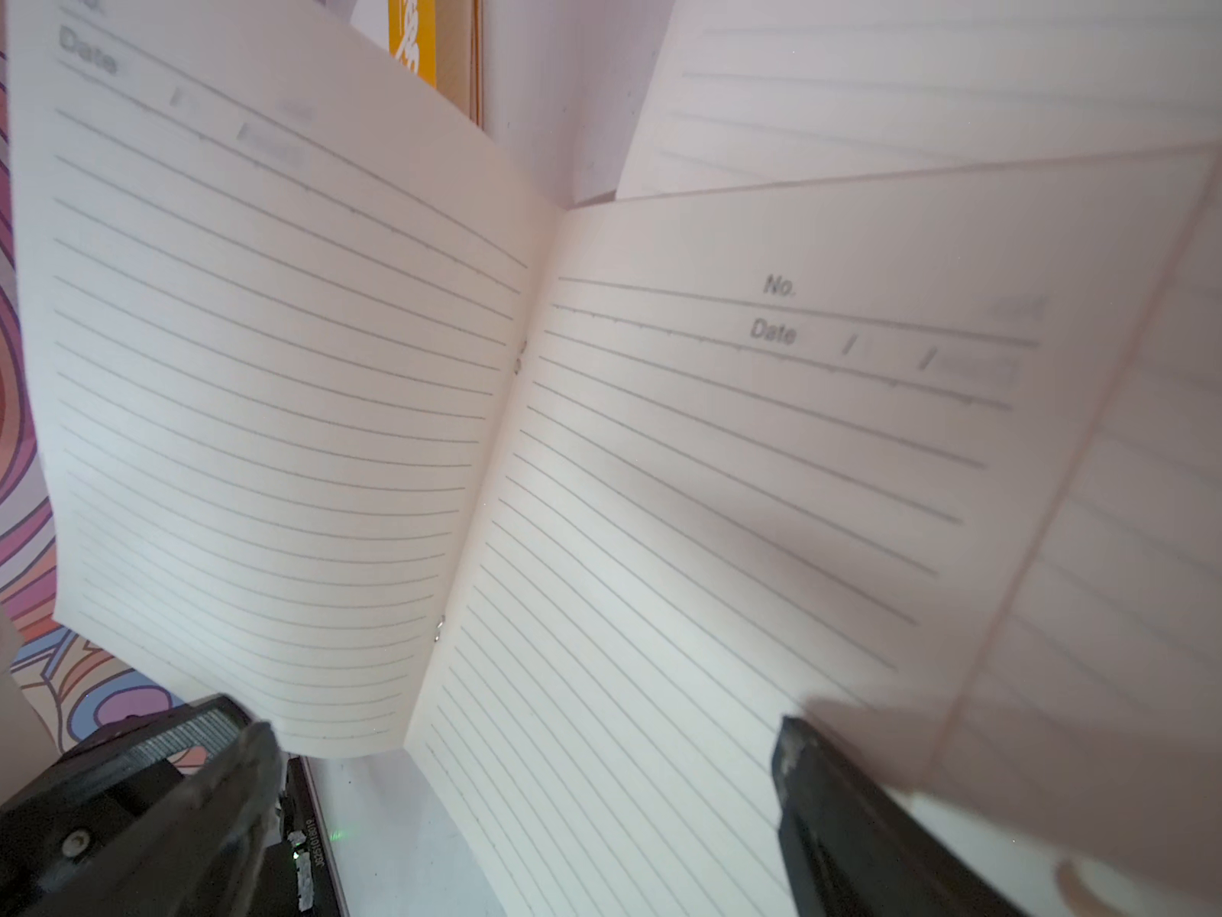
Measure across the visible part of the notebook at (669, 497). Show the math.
True size ≈ 23.7 cm
Edge pixels: (30, 398), (1033, 554)
Size in the image = sqrt((1033 - 30)^2 + (554 - 398)^2) = 1015 px
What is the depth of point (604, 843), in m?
0.141
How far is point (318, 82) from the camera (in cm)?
11.8
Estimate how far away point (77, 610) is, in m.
0.189
